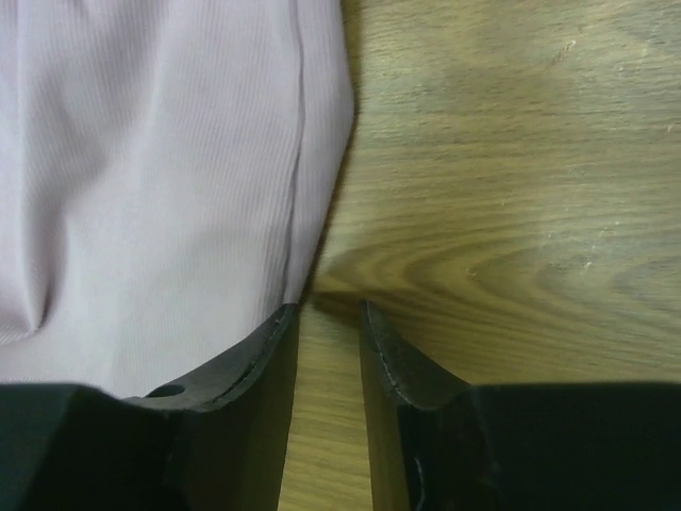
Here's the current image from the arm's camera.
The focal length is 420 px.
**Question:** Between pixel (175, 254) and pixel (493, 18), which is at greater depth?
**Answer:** Pixel (175, 254).

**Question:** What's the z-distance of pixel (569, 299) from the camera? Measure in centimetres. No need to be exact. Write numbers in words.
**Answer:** Thirteen centimetres.

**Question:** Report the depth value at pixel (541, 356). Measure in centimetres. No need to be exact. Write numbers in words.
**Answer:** Fourteen centimetres.

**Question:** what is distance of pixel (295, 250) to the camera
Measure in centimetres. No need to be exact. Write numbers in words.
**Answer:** Fifteen centimetres.

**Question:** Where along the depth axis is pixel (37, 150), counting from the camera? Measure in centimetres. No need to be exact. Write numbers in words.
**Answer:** Sixteen centimetres.

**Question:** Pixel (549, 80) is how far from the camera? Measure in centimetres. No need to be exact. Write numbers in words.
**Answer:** Eleven centimetres.

